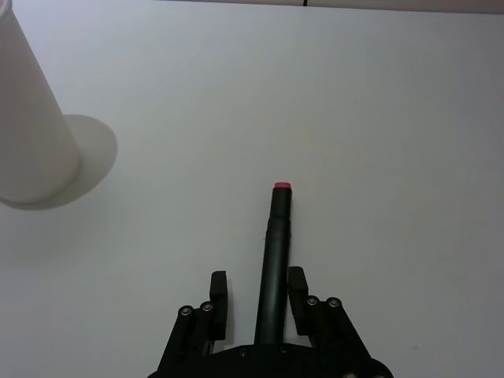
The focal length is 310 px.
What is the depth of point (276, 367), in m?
0.103
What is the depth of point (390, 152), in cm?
26.7
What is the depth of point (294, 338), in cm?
18.5
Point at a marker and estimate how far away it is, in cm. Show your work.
Position in the image: (270, 323)
Edge pixels: (263, 262), (288, 264)
Apparent size = sqrt((288 - 263)^2 + (264 - 262)^2) = 25 px
Actual size: about 1.5 cm
Depth = focal length * actual size / apparent size = 310 * 1.5 / 25 = 18.6 cm
